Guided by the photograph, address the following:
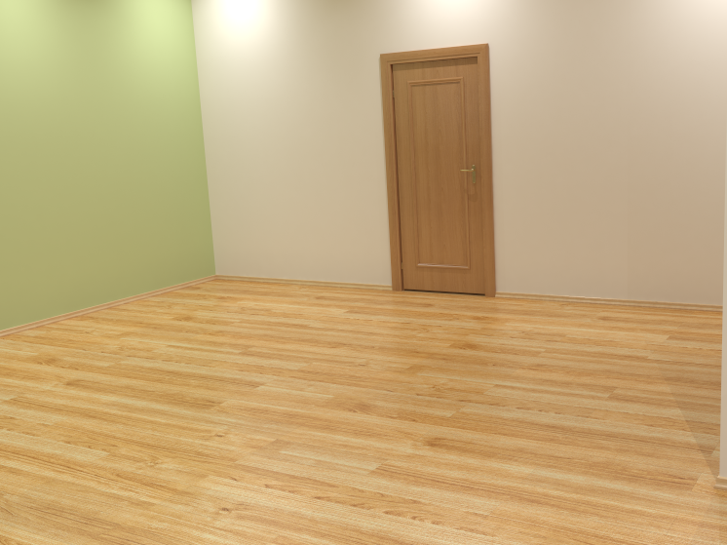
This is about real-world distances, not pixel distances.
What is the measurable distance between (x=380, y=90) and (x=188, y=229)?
250 cm

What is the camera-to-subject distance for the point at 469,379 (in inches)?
202

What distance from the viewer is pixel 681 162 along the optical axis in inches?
252

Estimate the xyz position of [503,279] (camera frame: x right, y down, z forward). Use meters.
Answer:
(1.20, 0.06, 7.36)

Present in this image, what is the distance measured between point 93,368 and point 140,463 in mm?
1945

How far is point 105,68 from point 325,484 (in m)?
5.32

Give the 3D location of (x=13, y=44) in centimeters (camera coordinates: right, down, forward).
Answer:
(-280, -182, 701)

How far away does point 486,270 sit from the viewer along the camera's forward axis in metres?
7.41

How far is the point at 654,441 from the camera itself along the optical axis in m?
4.02

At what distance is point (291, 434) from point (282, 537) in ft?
3.68

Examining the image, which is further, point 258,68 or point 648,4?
point 258,68

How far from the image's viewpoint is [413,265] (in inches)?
308

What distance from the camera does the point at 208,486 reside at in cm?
382

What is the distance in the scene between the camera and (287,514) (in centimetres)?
350

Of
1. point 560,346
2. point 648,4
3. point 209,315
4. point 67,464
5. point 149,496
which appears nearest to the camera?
point 149,496

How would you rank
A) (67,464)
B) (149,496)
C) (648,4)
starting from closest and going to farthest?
(149,496) < (67,464) < (648,4)

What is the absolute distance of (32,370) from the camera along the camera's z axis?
5.93 metres

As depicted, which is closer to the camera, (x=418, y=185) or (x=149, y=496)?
(x=149, y=496)

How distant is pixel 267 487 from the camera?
377cm

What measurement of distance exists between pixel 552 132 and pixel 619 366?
93.8 inches

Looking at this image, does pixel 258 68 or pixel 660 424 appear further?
pixel 258 68

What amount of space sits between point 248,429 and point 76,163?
13.1 feet

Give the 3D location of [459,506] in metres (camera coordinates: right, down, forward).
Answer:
(0.39, 0.94, 3.47)
